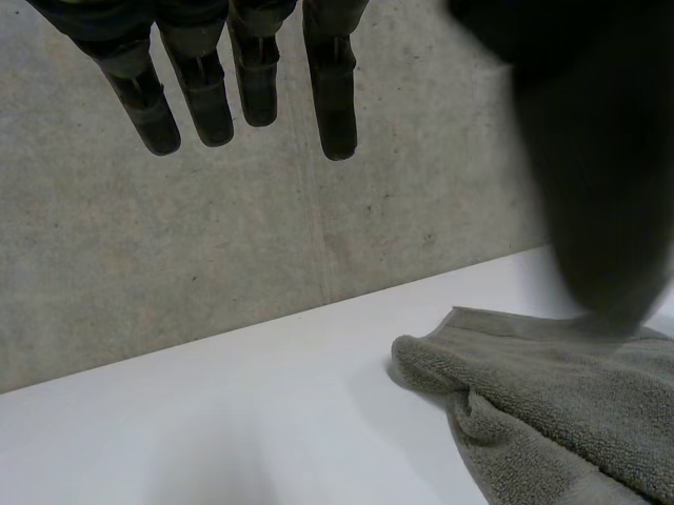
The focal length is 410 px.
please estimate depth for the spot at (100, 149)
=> Roughly 0.566 m.
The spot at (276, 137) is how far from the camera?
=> Roughly 0.642 m.
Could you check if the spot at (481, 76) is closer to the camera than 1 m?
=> Yes.
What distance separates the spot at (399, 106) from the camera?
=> Roughly 0.701 m.
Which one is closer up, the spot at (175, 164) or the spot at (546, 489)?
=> The spot at (546, 489).
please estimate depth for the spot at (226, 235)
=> Roughly 0.647 m.
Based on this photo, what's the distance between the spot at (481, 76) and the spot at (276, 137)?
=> Roughly 0.395 m.
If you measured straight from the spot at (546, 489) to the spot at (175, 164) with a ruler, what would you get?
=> Roughly 0.579 m.
